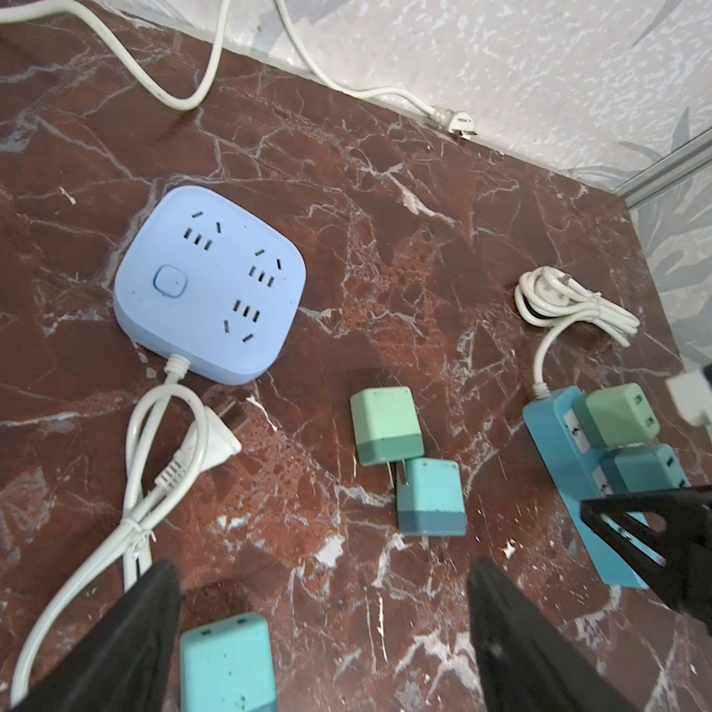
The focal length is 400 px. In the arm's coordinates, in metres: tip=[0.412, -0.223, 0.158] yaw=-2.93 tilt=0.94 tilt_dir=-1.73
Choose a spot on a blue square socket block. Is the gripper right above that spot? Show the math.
Blue square socket block: pixel (430, 495)
Going straight down, the gripper lands at: (200, 554)
Gap right in the image ≈ 0.139 m
Gap up in the image ≈ 0.029 m
Image right, in the arm's axes = (cos(yaw), sin(yaw)) = (cos(-2.93), sin(-2.93)) = (-0.978, -0.210)
Image up, in the arm's axes = (-sin(yaw), cos(yaw)) = (0.210, -0.978)
Move = gap right * image right + gap up * image up = 0.139 * (-0.978, -0.210) + 0.029 * (0.210, -0.978) = (-0.130, -0.058) m
Goal = tip + move = (0.412, -0.223) + (-0.130, -0.058) = (0.282, -0.281) m
Length of the move = sqrt((-0.130)^2 + (-0.058)^2) = 0.142 m
Lined up (within 0.02 m)? 0.142 >= 0.02, so no
